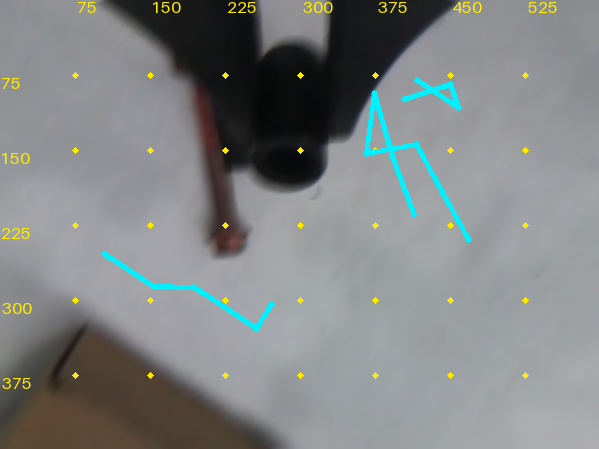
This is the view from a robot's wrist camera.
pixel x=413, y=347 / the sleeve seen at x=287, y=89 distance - 16.3 centimeters
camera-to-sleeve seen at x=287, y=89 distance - 10.4 centimeters
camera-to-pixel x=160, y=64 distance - 19.5 centimeters
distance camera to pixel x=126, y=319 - 20.3 centimeters
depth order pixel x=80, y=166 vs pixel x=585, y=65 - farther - Pixel x=585, y=65
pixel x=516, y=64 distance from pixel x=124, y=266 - 20.7 centimeters
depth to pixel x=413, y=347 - 22.9 centimeters
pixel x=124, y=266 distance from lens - 20.1 centimeters
